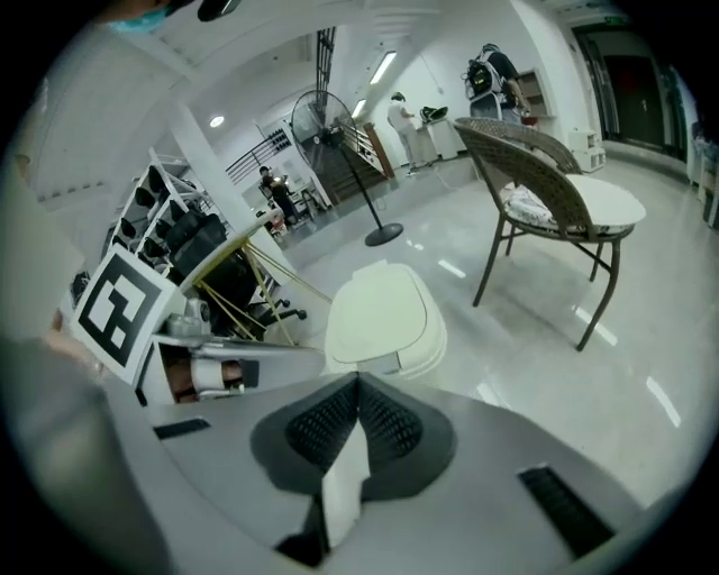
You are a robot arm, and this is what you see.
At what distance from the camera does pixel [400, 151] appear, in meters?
4.24
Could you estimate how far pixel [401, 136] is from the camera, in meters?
2.65
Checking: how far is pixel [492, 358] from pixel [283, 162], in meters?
7.07
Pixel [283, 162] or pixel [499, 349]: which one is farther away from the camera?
pixel [283, 162]
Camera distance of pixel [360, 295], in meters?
0.37
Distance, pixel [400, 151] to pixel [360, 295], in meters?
5.85
